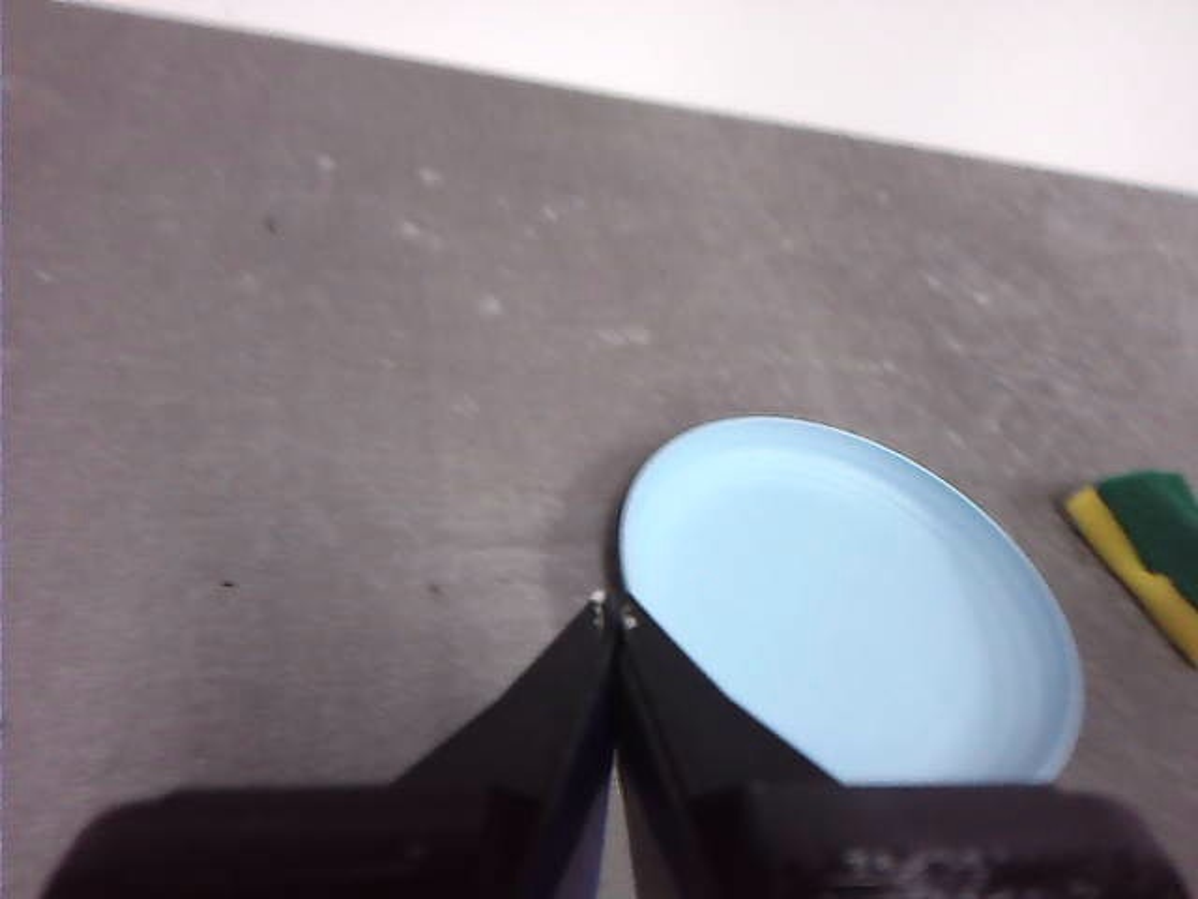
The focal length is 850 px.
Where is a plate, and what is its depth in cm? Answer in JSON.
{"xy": [858, 607], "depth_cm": 38.0}
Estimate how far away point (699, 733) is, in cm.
8.7
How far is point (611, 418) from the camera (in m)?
0.437
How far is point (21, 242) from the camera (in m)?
0.411
